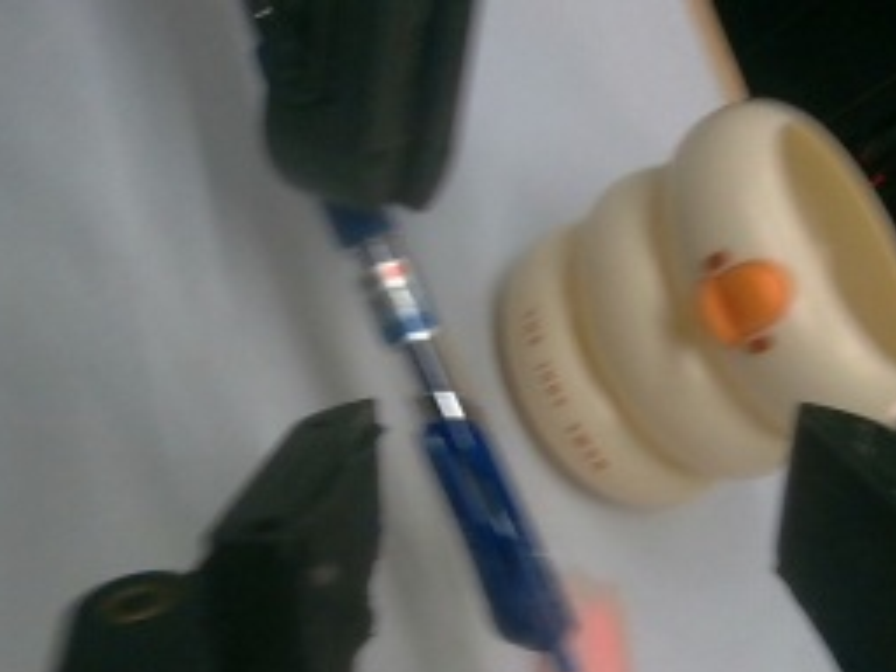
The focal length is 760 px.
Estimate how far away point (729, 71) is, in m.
0.560
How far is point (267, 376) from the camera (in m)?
0.186
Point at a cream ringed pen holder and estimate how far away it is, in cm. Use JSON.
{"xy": [715, 306], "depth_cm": 18.2}
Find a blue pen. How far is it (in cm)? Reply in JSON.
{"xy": [519, 586], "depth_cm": 14.3}
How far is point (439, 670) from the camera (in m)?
0.188
